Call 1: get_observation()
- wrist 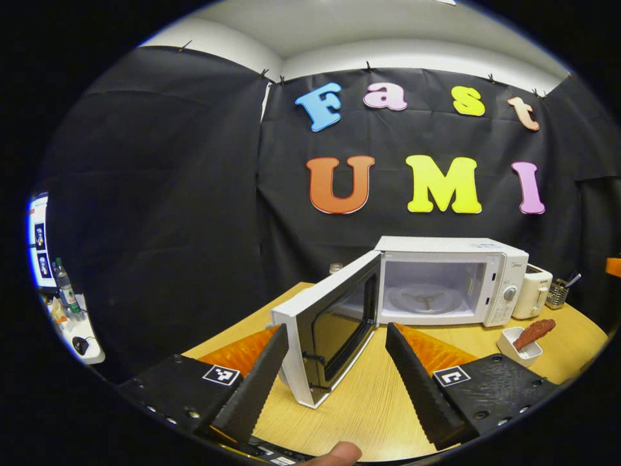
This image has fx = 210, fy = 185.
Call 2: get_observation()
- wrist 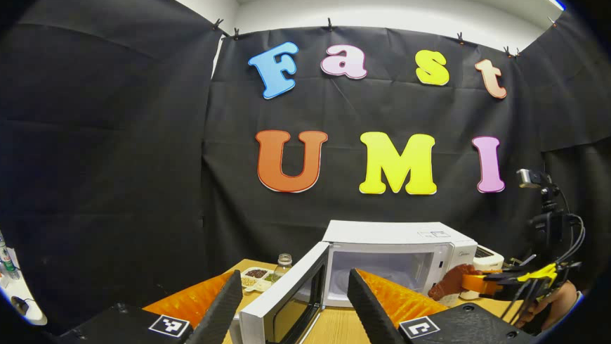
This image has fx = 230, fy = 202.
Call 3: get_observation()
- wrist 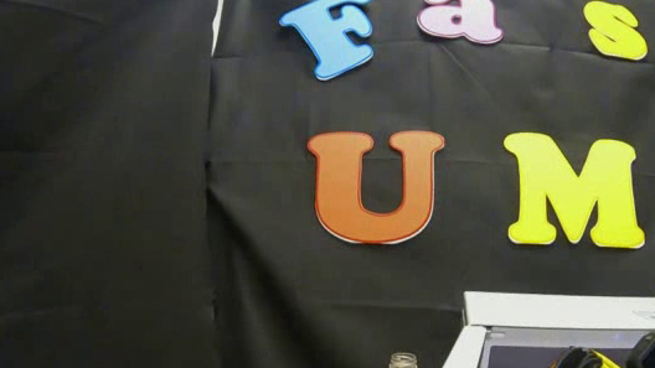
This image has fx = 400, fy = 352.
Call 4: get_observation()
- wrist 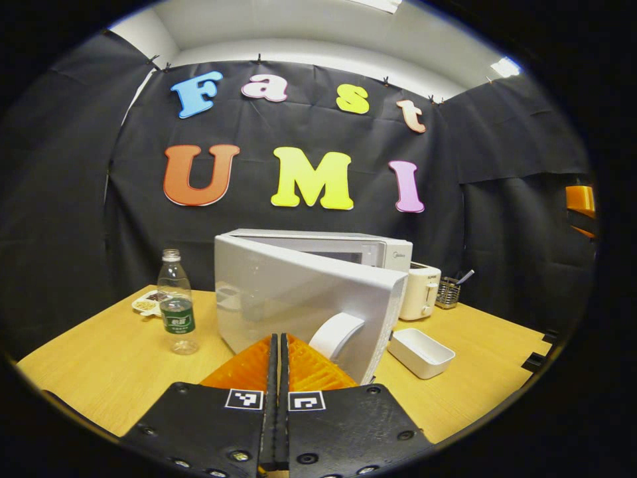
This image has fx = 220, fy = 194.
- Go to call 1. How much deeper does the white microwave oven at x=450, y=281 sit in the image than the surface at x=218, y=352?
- I'd say 486 millimetres.
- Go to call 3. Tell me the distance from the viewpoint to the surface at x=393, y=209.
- That's 873 millimetres.
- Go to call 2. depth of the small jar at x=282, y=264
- 433 millimetres from the camera.
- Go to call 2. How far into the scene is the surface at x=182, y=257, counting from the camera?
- 797 millimetres, roughly.
